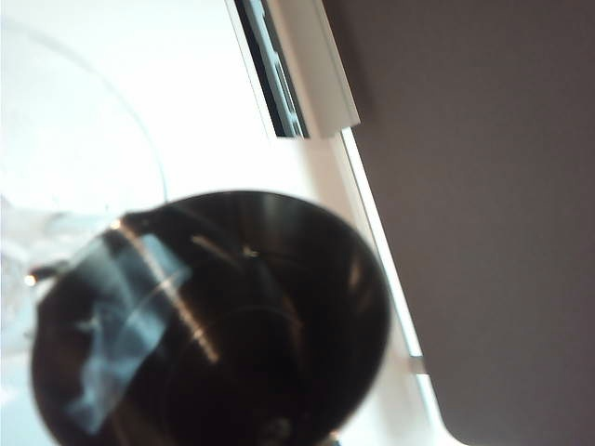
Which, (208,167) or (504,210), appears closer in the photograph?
(208,167)

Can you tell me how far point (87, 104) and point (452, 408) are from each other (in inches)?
19.84

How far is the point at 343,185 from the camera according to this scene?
0.540 m

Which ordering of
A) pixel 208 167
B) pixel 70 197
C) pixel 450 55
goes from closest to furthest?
pixel 70 197, pixel 208 167, pixel 450 55

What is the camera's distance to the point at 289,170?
464 mm

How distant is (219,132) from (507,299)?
346mm

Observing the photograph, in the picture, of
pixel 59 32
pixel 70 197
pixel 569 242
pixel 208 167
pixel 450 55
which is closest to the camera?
pixel 70 197

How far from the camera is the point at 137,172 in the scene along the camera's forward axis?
319 mm

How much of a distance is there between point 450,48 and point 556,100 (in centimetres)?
12.0

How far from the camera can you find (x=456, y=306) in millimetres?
491

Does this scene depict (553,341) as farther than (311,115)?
No

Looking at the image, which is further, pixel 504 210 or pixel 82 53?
pixel 504 210

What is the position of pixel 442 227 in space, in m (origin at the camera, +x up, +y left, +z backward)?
(-0.006, -0.160, -0.488)

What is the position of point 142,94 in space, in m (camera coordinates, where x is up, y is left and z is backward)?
(0.103, 0.130, -0.344)

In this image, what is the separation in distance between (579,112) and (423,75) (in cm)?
16.0

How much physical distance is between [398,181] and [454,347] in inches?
8.13

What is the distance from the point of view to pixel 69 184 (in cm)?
27.9

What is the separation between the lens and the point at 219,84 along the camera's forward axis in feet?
1.367

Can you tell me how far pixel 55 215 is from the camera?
26.8 cm

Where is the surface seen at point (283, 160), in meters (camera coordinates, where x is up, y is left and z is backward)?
(0.067, 0.022, -0.460)

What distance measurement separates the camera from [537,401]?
452mm

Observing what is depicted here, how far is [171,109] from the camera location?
362 millimetres

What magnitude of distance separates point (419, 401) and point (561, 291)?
9.07 inches
